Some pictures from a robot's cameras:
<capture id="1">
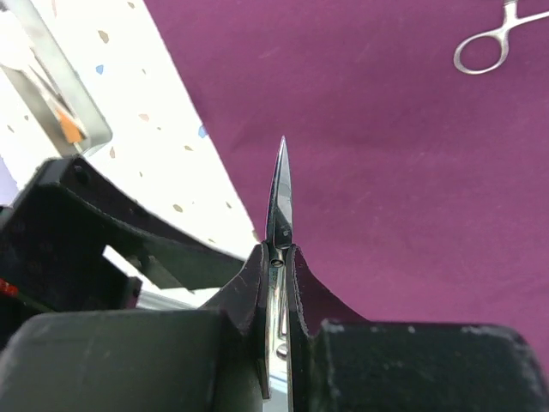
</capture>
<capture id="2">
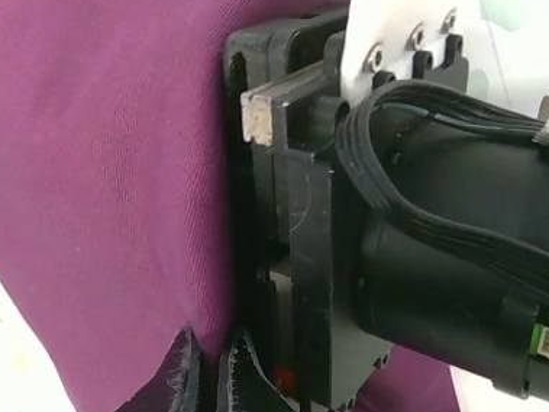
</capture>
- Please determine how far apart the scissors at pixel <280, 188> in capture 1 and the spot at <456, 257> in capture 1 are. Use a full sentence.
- The estimated distance from the spot at <456, 257> in capture 1 to the scissors at pixel <280, 188> in capture 1 is 22.3 centimeters.
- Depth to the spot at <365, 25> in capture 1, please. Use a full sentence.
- The scene depth at the spot at <365, 25> in capture 1 is 23.3 centimeters.
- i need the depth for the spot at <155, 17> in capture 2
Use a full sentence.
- The distance from the camera to the spot at <155, 17> in capture 2 is 14.2 centimeters.
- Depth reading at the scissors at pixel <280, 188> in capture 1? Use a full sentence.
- The camera sees the scissors at pixel <280, 188> in capture 1 at a depth of 12.3 centimeters.
